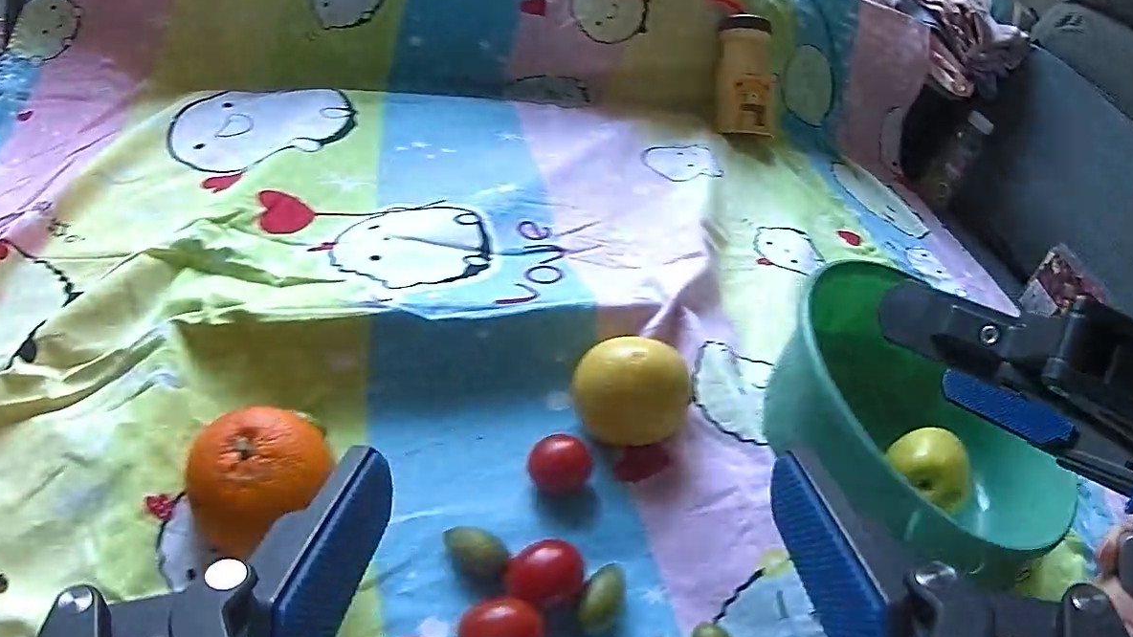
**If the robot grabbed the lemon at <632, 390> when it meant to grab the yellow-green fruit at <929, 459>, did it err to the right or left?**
Left

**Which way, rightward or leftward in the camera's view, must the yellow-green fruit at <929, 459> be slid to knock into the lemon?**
Leftward

